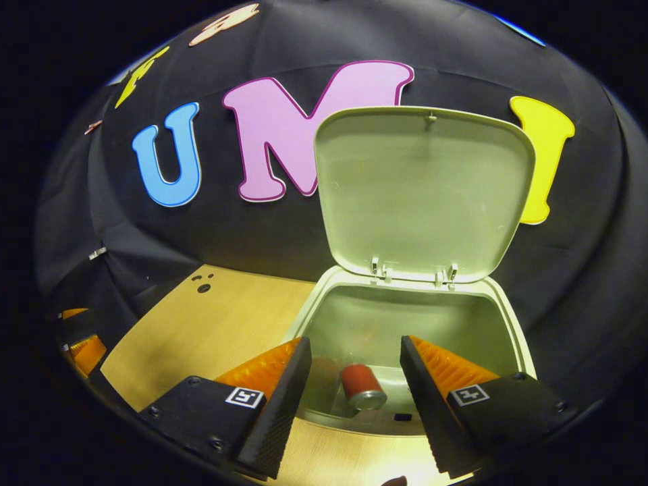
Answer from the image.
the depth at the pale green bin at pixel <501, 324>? About 13.8 cm.
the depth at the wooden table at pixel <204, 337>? About 45.9 cm.
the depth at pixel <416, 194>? About 16.8 cm.
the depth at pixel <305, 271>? About 59.0 cm.
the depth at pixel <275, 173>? About 39.0 cm.
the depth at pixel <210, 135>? About 36.0 cm.
